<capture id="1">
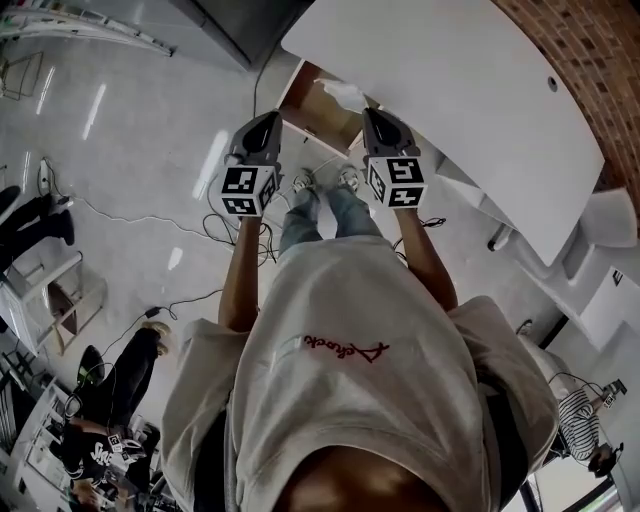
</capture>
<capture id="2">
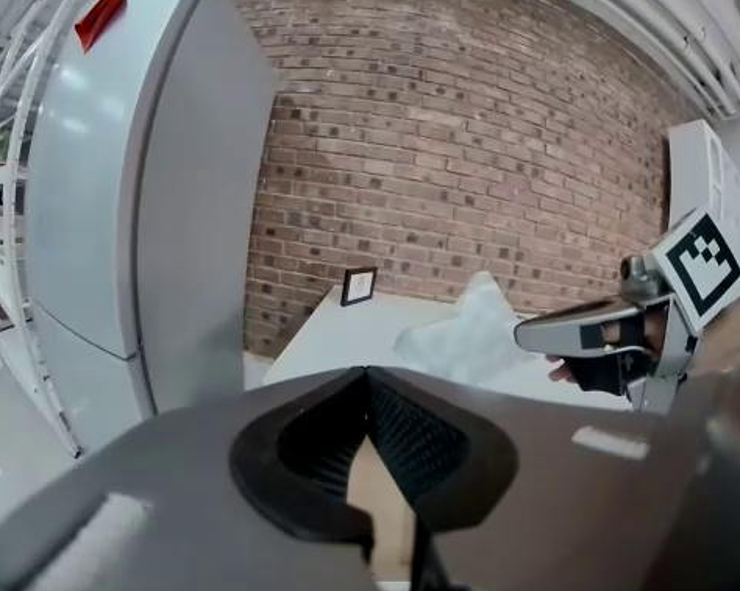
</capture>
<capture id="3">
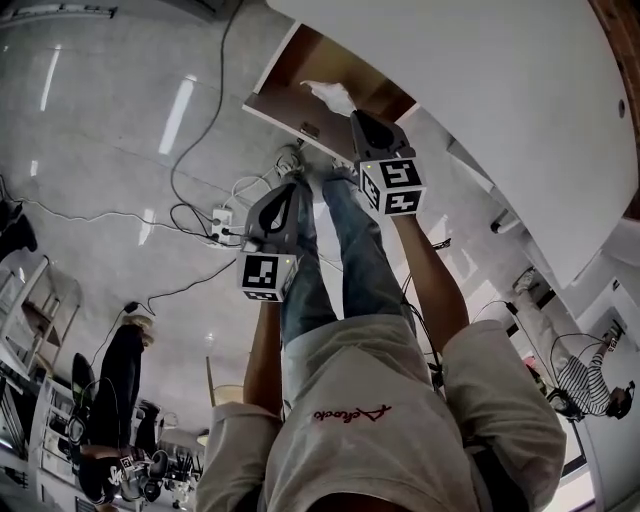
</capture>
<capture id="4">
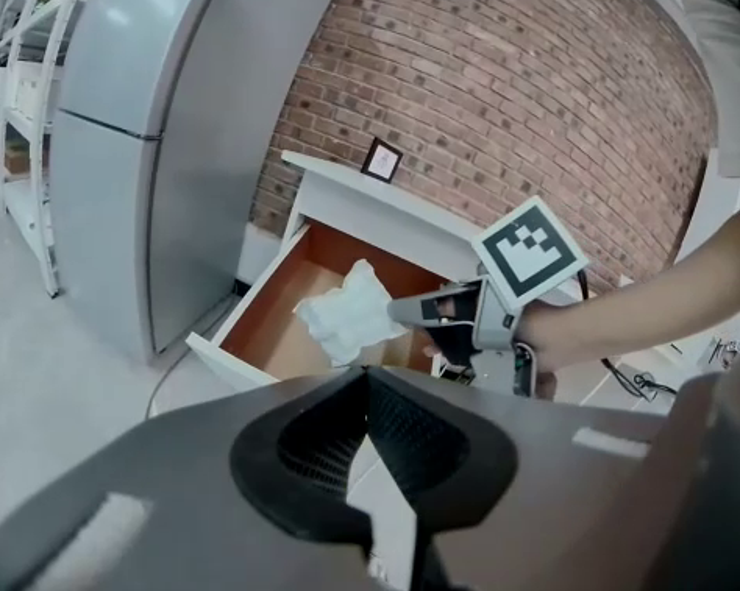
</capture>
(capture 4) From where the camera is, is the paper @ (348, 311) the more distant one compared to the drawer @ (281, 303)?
No
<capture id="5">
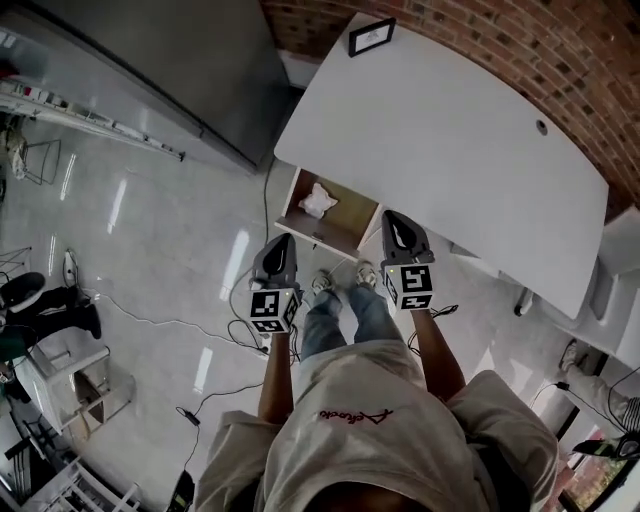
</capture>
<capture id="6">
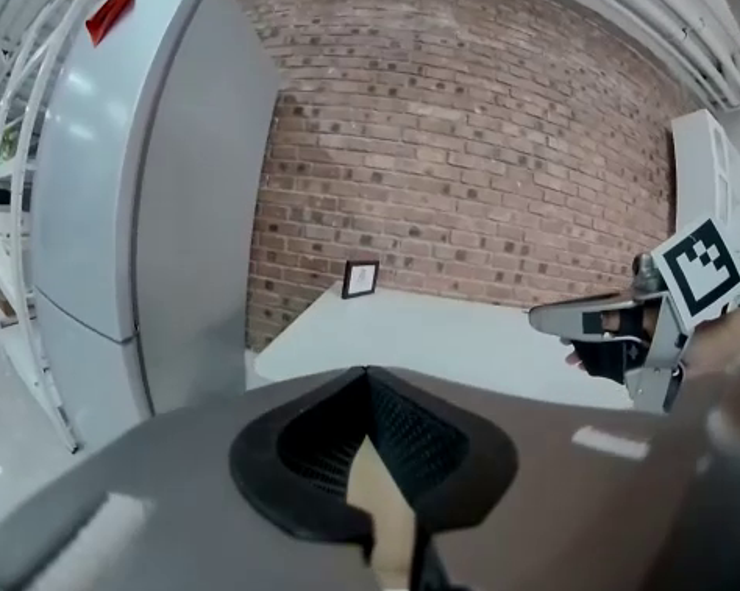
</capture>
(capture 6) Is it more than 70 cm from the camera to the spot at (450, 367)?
No
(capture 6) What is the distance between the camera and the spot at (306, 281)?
Roughly 89.3 cm
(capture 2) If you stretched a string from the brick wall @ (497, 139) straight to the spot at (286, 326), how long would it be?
Roughly 114.2 cm
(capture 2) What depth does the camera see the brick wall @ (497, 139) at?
Roughly 72.6 cm
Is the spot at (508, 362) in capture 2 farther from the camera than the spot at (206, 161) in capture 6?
No
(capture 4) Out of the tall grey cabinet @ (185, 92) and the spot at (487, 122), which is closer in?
The tall grey cabinet @ (185, 92)
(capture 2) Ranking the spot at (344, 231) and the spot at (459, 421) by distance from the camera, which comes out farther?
The spot at (344, 231)
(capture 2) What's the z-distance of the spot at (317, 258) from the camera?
Roughly 86.7 cm
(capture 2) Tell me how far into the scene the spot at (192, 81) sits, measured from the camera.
Roughly 28.8 cm
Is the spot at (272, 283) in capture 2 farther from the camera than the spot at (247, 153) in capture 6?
Yes
